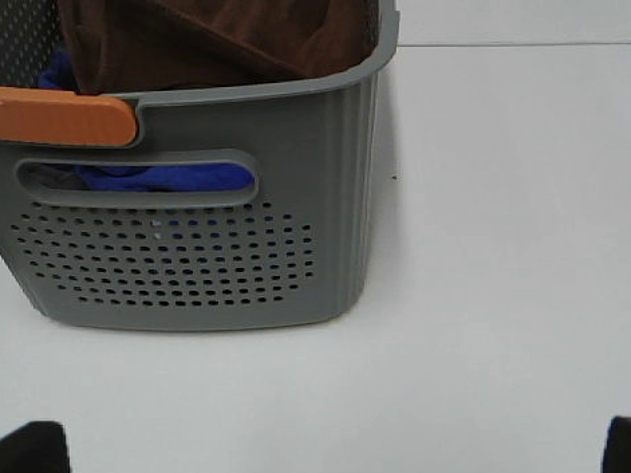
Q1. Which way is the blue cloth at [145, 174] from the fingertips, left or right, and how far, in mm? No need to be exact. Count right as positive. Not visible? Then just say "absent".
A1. -101

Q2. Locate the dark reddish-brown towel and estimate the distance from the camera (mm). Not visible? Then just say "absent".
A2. [217, 39], 455 millimeters

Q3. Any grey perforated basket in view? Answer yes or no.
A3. Yes

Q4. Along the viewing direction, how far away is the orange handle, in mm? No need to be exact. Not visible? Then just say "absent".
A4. 305

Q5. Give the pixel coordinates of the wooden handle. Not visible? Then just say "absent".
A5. absent

